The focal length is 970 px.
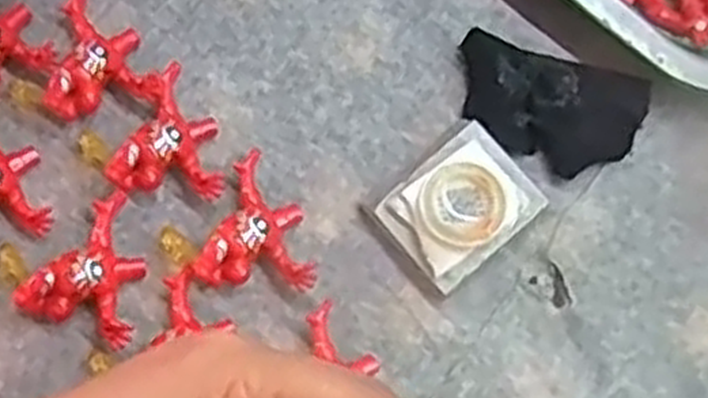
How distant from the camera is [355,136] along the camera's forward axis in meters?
0.349

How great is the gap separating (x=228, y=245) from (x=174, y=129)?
0.147ft

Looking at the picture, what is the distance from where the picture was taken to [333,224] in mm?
341

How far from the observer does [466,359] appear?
13.17 inches

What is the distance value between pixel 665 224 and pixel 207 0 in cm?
18.2

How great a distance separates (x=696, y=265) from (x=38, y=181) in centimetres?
23.0

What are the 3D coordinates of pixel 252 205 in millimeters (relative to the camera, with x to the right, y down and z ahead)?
(-35, 2, 329)

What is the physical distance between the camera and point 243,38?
1.153ft

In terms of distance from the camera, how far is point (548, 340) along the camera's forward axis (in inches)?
13.36

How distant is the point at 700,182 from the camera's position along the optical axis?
35.9 cm

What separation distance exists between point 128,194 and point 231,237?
0.040 metres

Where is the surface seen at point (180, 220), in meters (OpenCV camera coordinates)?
(-0.060, 0.008, 0.335)

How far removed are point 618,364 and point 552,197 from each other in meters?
0.060

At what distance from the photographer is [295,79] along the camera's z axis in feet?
1.151

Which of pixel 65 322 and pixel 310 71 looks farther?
pixel 310 71

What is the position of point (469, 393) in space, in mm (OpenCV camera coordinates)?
(38, 65, 332)

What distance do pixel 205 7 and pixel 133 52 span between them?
32 mm

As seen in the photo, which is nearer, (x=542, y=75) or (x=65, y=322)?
(x=65, y=322)

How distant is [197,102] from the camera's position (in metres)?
0.345

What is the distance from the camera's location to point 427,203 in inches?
12.93
